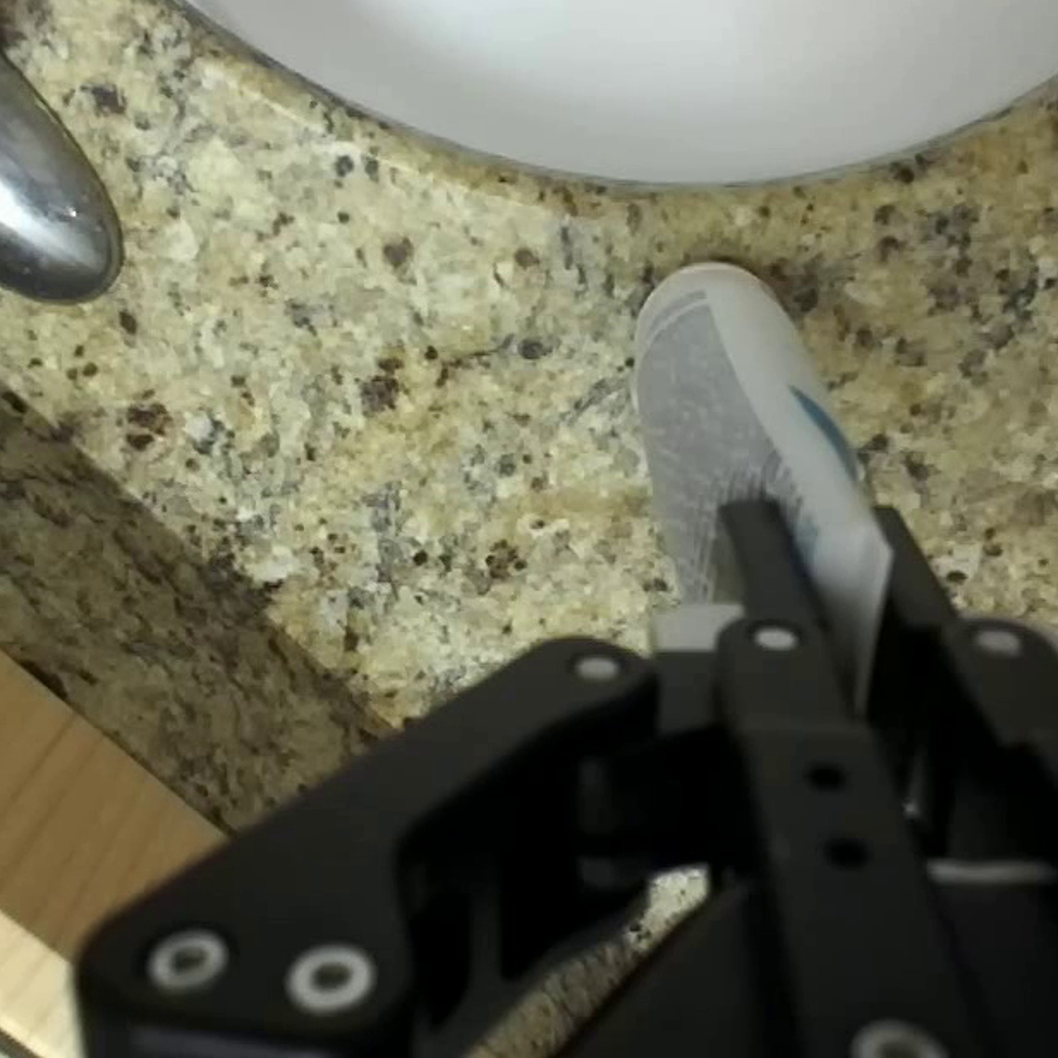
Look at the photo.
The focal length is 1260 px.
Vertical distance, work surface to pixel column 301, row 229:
0.0 centimetres
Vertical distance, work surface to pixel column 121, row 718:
7.3 centimetres
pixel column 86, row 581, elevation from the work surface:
4.2 centimetres
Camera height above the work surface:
32.0 centimetres
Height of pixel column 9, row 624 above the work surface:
7.3 centimetres
